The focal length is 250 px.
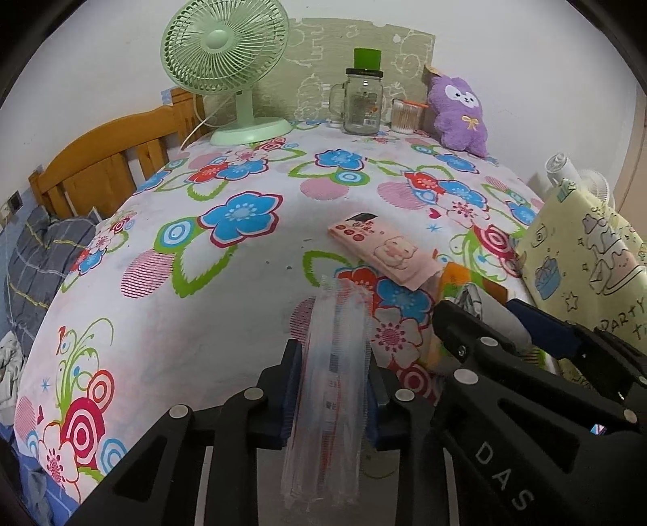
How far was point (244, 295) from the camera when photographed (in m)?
0.16

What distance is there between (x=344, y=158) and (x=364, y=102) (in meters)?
0.17

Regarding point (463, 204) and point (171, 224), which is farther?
point (463, 204)

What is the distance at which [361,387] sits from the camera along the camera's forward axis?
9.4cm

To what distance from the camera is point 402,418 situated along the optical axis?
0.07m

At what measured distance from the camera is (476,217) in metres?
0.24

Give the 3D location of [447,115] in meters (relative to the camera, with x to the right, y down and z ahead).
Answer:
(0.256, -0.355, 0.395)

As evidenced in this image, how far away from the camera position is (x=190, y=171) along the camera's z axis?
1.029 feet

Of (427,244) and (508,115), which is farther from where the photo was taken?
(508,115)

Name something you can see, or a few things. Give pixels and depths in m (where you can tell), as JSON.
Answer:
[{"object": "flowered tablecloth", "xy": [202, 291], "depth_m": 0.162}, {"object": "clear plastic packet", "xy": [332, 389]}, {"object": "wooden headboard", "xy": [101, 170]}]

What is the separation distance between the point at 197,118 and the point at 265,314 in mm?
587

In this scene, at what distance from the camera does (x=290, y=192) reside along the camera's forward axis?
0.828 ft

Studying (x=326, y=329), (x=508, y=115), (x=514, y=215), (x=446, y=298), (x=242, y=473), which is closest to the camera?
(x=242, y=473)

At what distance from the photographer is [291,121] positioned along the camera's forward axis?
512 millimetres

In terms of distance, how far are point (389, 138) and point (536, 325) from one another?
45.2cm

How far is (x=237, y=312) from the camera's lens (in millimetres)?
152

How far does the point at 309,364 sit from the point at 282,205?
0.18 metres

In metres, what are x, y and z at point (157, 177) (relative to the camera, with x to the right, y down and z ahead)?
(-0.279, -0.175, 0.314)
